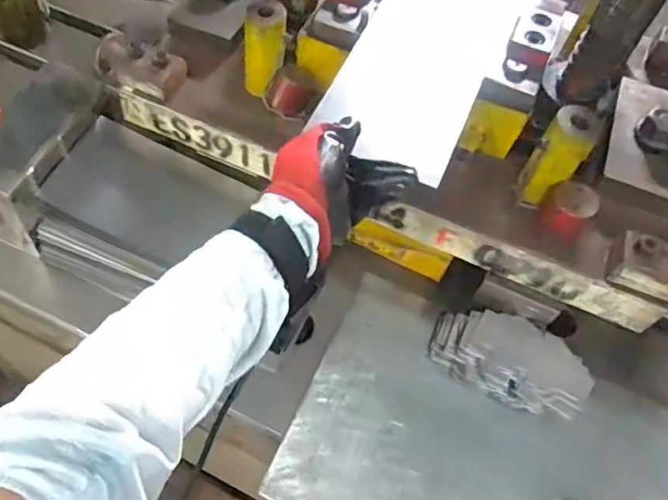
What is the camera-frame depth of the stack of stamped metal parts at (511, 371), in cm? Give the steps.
Edges: (437, 317), (585, 401)
Physical size parallel to the image plane ~ 17.0 cm
Size in the image = sqrt((585 - 437)**2 + (401 - 317)**2) = 170 px
Focal length ~ 600 px
Distance from the camera = focal length * physical size / size in the image = 600 * 17.0 / 170 = 60.0 cm
